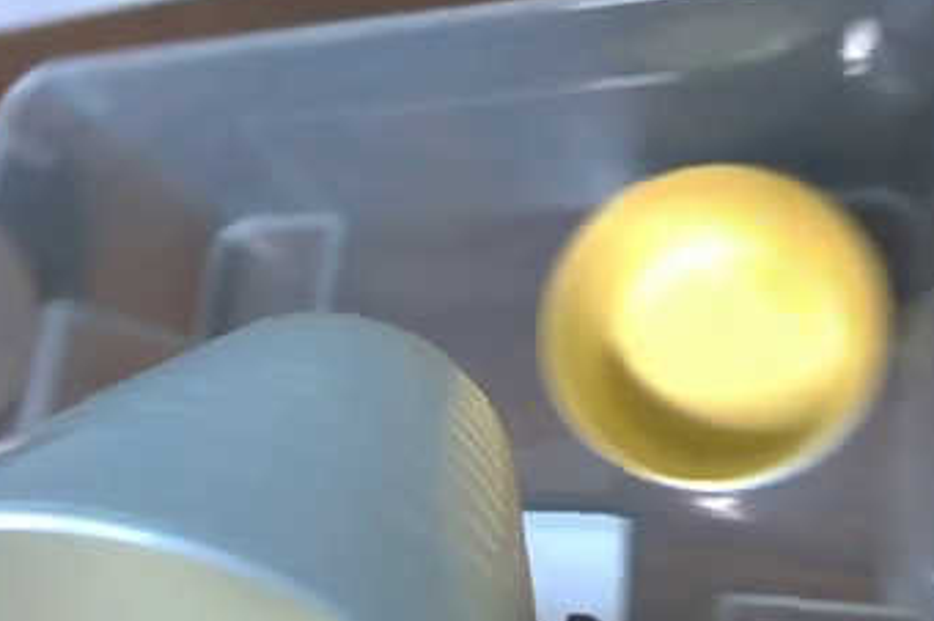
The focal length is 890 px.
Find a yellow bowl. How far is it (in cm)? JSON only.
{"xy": [715, 300], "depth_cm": 33.0}
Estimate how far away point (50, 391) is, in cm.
37.9
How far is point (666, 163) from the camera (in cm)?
37.8
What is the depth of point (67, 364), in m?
0.386
